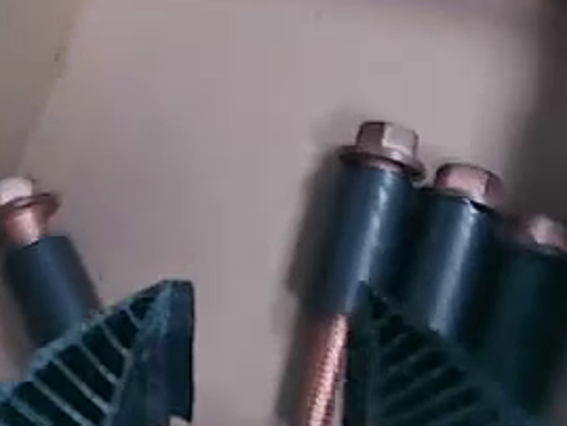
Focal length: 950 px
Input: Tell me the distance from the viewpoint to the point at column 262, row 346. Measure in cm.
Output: About 22.6 cm.
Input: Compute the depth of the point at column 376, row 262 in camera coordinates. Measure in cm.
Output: About 21.4 cm.
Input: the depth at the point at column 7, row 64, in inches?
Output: About 8.8 in.
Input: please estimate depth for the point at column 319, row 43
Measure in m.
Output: About 0.243 m.
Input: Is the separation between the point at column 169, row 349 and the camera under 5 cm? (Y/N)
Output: N.
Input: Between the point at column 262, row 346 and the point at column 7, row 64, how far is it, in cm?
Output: About 9.0 cm.
